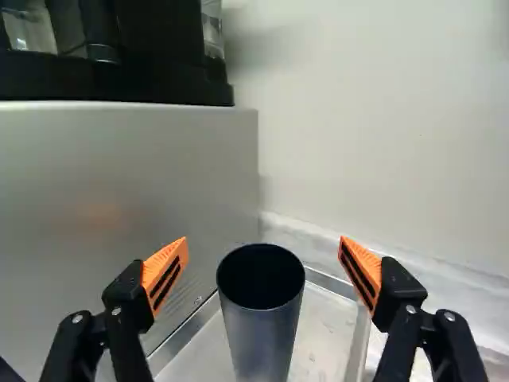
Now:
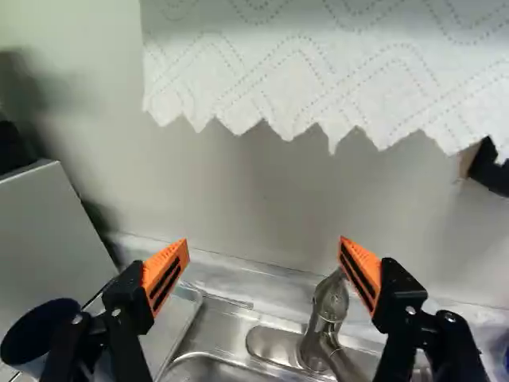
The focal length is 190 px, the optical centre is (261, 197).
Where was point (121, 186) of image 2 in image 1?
[285, 153]
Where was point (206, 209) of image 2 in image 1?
[398, 182]
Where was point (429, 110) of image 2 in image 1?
out of view
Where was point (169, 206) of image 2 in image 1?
[341, 177]
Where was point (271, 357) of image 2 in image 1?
out of view
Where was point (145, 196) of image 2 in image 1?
[311, 165]
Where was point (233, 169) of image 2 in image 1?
[474, 122]
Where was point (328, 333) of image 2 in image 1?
out of view
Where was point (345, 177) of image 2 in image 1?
out of view
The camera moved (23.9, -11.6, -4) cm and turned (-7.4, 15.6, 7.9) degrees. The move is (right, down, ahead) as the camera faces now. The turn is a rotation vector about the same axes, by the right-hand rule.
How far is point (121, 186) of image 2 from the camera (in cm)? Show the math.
Match in image 1: (285, 153)
Lens distortion: small
Corrected for the turn = (285, 153) rotated by (7.4, -15.6, -7.9) degrees = (225, 126)
Disparity in x = 225 - 121 = 104 px
Pixels from centre = 225 - 261 = -36 px
Depth = (focal length * move right - pixels from centre * move ahead) / disparity = (190 * 23.9 - (-36) * (-4)) / 104 = (4541 - 144) / 104 = 4397 / 104 = 42.3 cm
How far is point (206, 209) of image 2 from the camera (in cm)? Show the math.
Match in image 1: (398, 182)
Lens distortion: small
Corrected for the turn = (398, 182) rotated by (7.4, -15.6, -7.9) degrees = (329, 147)
Disparity in x = 329 - 206 = 123 px
Pixels from centre = 329 - 261 = 68 px
Depth = (focal length * move right - pixels from centre * move ahead) / disparity = (190 * 23.9 - 68 * (-4)) / 123 = (4541 - (-272)) / 123 = 4813 / 123 = 39.1 cm
